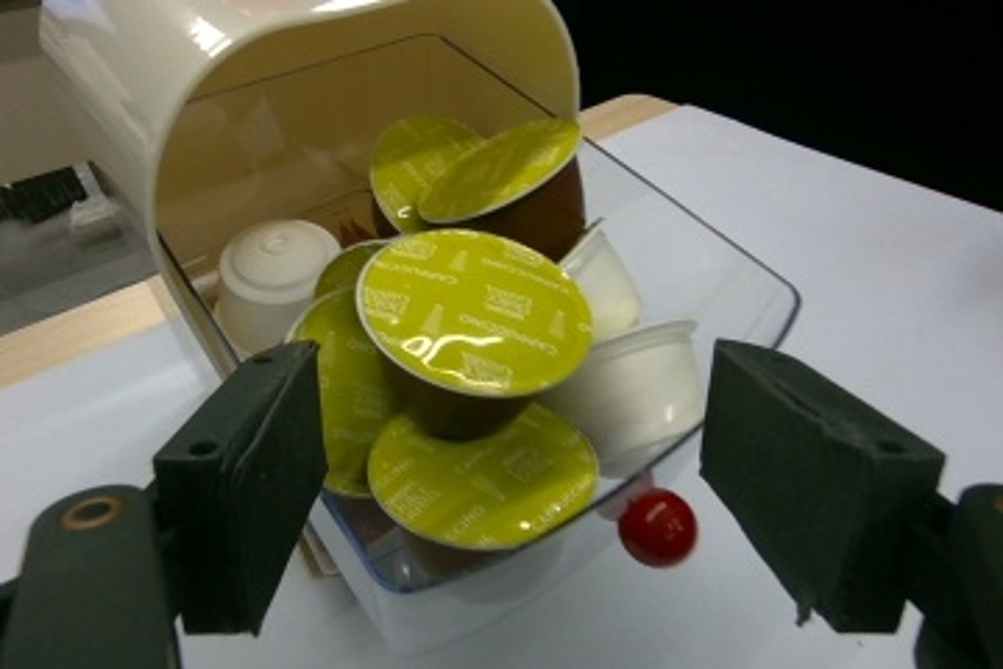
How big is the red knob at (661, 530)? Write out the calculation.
Physical span ~ 1.6 cm
Endpoints: (631, 500), (686, 555)
Span in pixels = sqrt((686 - 631)**2 + (555 - 500)**2) = 78 px
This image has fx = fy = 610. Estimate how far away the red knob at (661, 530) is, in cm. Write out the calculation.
Distance = focal length * physical span / span in pixels = 610 * 1.6 / 78 = 12.5 cm
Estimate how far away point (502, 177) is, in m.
0.169
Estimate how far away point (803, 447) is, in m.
0.072
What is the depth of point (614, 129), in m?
0.586
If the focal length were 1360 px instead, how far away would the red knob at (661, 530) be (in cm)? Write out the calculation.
Distance = focal length * physical span / span in pixels = 1360 * 1.6 / 78 = 27.9 cm
